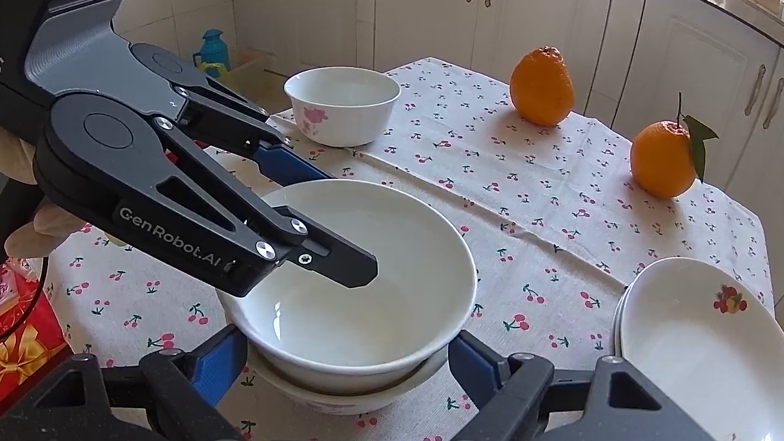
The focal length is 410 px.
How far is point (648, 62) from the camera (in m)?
0.731
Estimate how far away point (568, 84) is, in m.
0.389
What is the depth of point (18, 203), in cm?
13.5
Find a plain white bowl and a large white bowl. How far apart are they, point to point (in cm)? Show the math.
Plain white bowl: pixel (342, 94), depth: about 40.8 cm
Large white bowl: pixel (321, 402), depth: about 13.6 cm
Gap across the image: about 20.9 cm
Depth gap = 40.8 - 13.6 = 27.2 cm
Total distance = sqrt(gap across the image^2 + depth gap^2) = sqrt(20.9^2 + 27.2^2) = 34.3 cm
